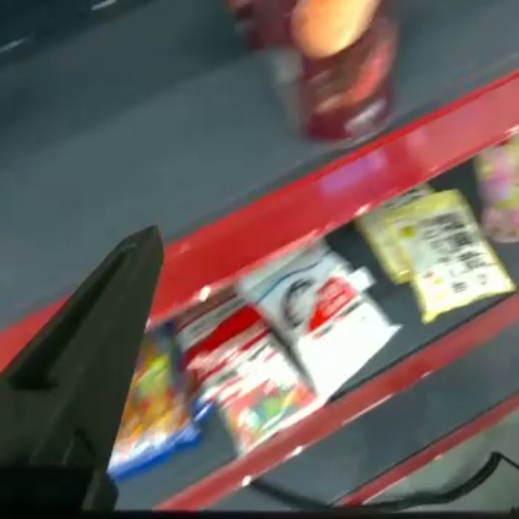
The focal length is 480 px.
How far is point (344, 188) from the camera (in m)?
0.298
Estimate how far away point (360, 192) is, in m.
0.303
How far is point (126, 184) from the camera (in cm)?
31.8
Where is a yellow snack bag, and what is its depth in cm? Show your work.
Position in the image: (456, 266)
Edge pixels: (409, 265), (484, 237)
Size in the image = √((484 − 409)² + (265 − 237)²) = 80 px
Real size ≈ 12.2 cm
Distance from the camera = focal length × real size ÷ size in the image = 480 × 12.2 ÷ 80 = 73.2 cm
